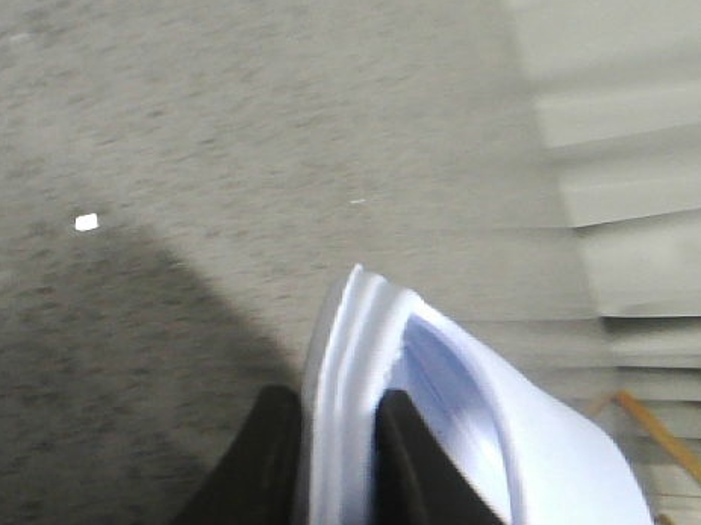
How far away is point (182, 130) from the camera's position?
0.241 meters

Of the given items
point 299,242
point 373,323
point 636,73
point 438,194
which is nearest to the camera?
point 373,323

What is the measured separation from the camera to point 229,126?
0.866 ft

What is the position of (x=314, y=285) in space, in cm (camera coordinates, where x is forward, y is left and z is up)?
(31.3, 1.5, -1.0)

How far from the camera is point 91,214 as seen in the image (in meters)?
0.204

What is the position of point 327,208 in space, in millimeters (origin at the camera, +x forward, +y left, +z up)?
(327, 10, 24)

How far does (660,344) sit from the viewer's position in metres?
1.043

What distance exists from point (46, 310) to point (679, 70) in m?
0.619

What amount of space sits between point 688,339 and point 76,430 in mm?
977

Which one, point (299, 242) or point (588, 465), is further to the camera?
point (299, 242)

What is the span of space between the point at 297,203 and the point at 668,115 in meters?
0.521

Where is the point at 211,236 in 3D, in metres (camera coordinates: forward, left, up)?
(0.252, 0.047, 0.009)

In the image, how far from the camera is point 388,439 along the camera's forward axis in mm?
97

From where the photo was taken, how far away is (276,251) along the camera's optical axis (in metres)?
0.288

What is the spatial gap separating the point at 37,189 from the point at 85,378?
0.052 meters

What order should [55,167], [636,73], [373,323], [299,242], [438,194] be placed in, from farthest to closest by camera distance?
[636,73]
[438,194]
[299,242]
[55,167]
[373,323]

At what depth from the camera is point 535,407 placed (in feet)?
0.526

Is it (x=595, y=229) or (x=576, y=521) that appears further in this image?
(x=595, y=229)

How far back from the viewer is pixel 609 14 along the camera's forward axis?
62.0 centimetres

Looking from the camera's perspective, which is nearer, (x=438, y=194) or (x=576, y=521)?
(x=576, y=521)

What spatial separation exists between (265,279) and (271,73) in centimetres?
8.2

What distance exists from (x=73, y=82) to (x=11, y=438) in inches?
3.68

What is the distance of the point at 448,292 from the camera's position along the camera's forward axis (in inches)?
18.25
